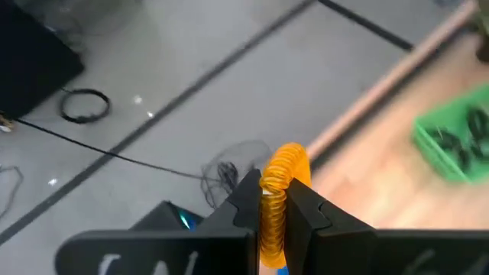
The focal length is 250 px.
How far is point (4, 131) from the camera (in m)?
1.792
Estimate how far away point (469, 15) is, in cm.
48.8
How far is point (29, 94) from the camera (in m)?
1.733
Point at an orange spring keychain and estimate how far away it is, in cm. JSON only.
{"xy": [282, 183], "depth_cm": 8.7}
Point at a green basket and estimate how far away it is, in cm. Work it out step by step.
Location: (452, 139)
Endpoints: (451, 101), (451, 180)
Size in the image = 180 − 101 = 79 px
True size ≈ 12.1 cm
Depth = focal length × true size ÷ size in the image = 250 × 12.1 ÷ 79 = 38.3 cm
